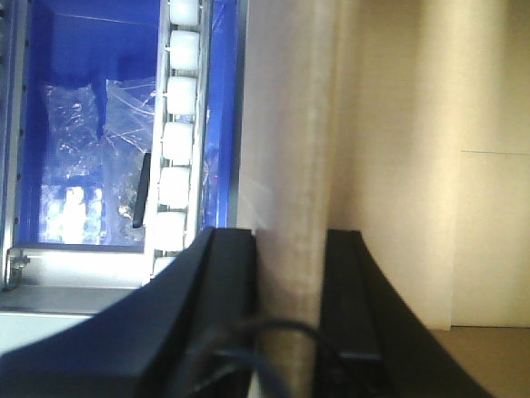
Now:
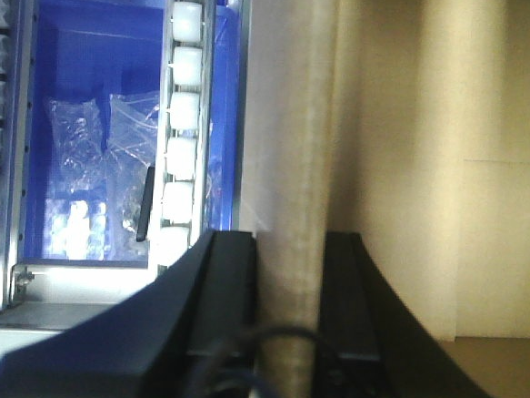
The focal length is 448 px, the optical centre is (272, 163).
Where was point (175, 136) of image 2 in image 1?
[171, 121]
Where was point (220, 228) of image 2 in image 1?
[217, 217]
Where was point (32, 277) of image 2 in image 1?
[27, 260]
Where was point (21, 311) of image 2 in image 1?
[16, 294]
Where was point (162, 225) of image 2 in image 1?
[158, 210]
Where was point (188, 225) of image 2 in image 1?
[185, 210]
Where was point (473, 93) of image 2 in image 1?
[472, 80]
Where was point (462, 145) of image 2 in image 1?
[460, 133]
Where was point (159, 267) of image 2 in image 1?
[155, 251]
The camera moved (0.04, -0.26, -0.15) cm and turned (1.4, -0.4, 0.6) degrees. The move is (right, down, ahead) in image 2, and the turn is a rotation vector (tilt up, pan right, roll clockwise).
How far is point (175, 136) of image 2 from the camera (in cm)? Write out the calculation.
Match in image 1: (171, 121)
Lens distortion: small
Without the rotation = (171, 121) rotated by (-1.4, 0.4, -0.6) degrees = (174, 133)
Disparity in y = 133 - 136 = -3 px, too small to triangulate
Depth ≈ 38.2 cm
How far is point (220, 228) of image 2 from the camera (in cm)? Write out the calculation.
Match in image 1: (217, 217)
Lens distortion: small
Without the rotation = (217, 217) rotated by (-1.4, 0.4, -0.6) degrees = (221, 229)
Disparity in x = 221 - 220 = 1 px, too small to triangulate
Depth ≈ 51.2 cm
